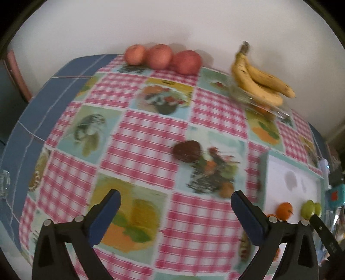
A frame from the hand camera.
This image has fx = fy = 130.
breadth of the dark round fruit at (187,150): 4.4 centimetres
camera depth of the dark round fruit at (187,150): 19.2 centimetres
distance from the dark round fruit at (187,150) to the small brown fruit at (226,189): 9.1 centimetres
